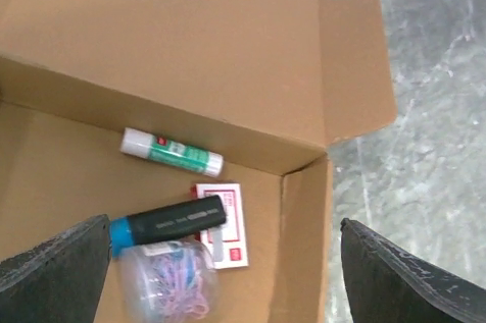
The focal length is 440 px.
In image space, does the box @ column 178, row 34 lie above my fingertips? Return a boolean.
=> true
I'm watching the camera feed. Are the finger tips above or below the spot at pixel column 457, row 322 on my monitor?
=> above
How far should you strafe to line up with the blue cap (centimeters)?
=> left by 8.1
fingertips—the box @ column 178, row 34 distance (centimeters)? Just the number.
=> 23.6
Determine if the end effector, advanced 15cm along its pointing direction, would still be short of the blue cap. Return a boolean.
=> false
